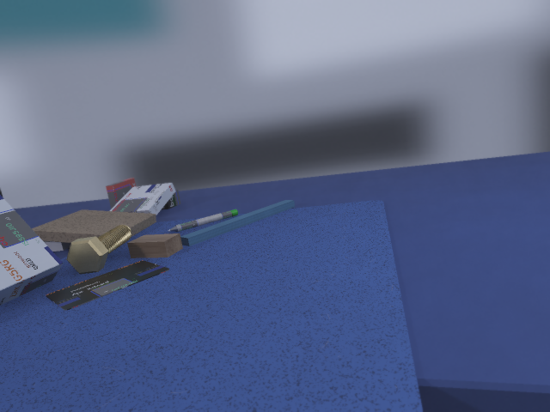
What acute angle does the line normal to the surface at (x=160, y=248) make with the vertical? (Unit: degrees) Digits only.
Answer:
90
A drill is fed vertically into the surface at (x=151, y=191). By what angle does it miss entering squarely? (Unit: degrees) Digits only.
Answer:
20
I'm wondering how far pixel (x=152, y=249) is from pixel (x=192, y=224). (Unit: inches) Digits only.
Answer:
4
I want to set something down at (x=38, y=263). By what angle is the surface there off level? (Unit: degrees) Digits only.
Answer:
50
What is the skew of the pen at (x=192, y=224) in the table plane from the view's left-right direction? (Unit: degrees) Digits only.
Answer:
33
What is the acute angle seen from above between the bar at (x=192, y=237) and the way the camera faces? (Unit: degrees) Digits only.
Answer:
46
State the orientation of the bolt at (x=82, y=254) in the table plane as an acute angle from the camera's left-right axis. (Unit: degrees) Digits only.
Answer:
85
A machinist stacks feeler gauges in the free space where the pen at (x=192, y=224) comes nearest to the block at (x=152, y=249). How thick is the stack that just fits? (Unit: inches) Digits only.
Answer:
2
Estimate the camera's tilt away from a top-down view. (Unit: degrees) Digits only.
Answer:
79
